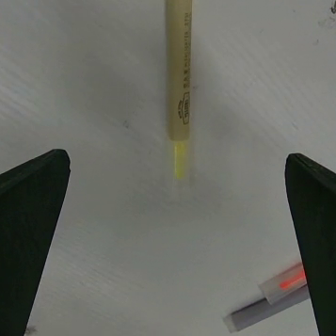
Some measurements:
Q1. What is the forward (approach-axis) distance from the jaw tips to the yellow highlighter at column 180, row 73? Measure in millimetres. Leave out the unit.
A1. 51

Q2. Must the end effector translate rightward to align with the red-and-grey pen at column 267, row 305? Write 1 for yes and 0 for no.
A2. 1

